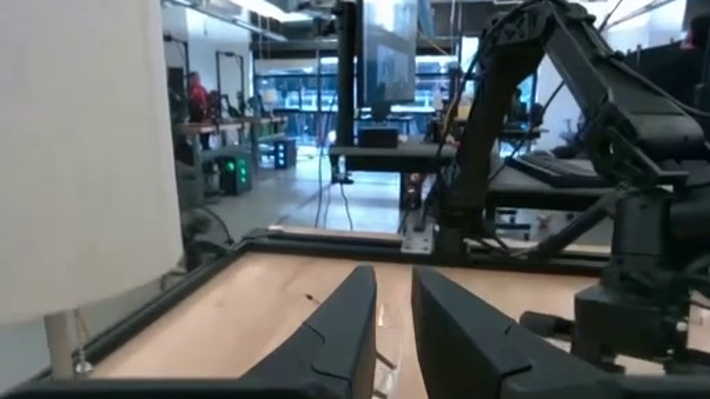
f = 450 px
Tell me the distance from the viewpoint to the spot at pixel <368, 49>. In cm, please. About 116.3 centimetres.
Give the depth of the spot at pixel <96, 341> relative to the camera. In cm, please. About 48.1 centimetres.
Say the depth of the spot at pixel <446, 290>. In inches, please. About 3.5 inches.
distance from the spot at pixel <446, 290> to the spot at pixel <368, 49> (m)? About 1.149 metres.
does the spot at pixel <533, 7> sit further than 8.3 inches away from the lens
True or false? True.
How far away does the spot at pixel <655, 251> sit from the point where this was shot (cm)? About 32.6 centimetres.
